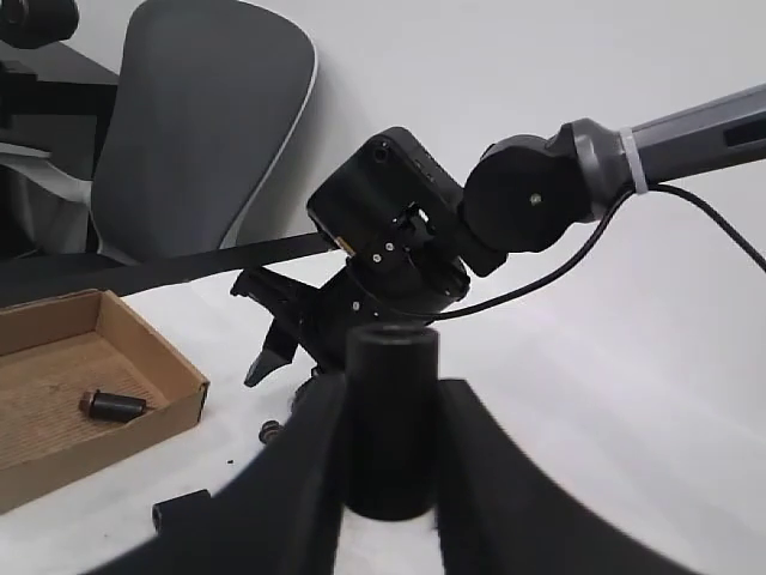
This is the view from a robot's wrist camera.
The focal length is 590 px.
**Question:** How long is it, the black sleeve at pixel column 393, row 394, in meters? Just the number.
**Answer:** 0.032

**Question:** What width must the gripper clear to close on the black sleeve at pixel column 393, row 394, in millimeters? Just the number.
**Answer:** 15

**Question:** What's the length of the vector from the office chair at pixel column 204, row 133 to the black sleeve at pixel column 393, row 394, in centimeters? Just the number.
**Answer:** 104.1

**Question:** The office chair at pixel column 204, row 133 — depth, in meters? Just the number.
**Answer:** 1.053

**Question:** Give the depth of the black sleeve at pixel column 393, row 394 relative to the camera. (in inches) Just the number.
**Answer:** 3.7

